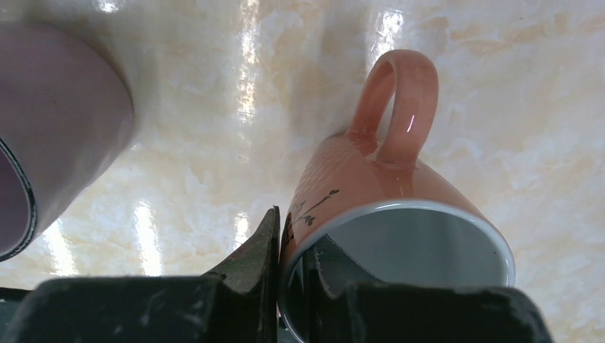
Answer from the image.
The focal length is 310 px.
the surface at (312, 250) depth (from camera): 0.093 metres
Euclidean the surface at (100, 141)–the surface at (28, 231): 0.048 metres
depth at the surface at (483, 109): 0.180 metres
range the surface at (312, 250) to the surface at (475, 65): 0.144 metres
the surface at (569, 298) distance from viewpoint: 0.259 metres
